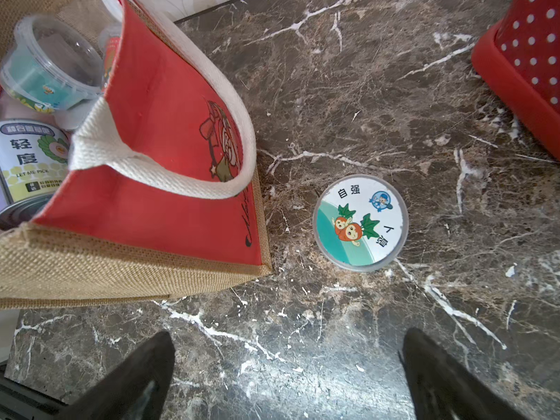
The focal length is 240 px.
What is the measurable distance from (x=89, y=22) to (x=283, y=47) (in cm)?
26.1

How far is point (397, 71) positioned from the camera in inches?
12.19

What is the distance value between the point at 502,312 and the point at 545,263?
0.060 meters

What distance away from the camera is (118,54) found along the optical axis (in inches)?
5.03

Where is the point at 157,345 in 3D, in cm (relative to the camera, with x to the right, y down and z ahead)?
(-4.4, 4.6, 8.7)

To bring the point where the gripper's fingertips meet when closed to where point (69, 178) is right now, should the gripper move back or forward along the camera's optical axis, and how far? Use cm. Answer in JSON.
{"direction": "forward", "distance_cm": 2.1}

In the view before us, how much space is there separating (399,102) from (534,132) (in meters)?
0.137

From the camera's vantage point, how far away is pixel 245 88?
405mm

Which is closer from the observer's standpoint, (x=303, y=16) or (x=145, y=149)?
(x=145, y=149)

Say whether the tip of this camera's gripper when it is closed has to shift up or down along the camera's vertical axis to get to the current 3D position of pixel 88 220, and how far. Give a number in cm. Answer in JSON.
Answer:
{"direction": "up", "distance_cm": 4.5}

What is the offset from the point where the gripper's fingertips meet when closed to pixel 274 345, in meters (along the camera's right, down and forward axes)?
(-0.011, 0.112, 0.208)

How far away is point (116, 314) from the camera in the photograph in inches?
16.37

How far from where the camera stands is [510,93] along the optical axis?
233 mm

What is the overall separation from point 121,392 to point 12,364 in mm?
702

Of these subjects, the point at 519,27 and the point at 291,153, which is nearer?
the point at 519,27

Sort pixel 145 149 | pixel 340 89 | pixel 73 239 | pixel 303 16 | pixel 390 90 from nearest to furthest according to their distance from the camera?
pixel 73 239 < pixel 145 149 < pixel 390 90 < pixel 340 89 < pixel 303 16

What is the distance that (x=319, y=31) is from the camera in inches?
14.58

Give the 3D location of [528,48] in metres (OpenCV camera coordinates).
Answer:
(0.225, -0.136, 0.203)

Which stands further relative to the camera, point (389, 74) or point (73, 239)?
point (389, 74)

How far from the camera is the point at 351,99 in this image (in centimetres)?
32.7

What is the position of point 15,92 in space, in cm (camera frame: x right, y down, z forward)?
(-25.8, -10.7, 23.8)

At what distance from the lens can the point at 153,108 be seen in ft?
0.494

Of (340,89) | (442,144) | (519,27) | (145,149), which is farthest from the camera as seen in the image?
(340,89)

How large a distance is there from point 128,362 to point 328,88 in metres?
0.362

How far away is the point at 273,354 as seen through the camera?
30.1cm

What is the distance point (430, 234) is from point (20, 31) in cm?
44.5

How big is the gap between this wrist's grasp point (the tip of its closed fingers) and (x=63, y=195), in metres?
0.124
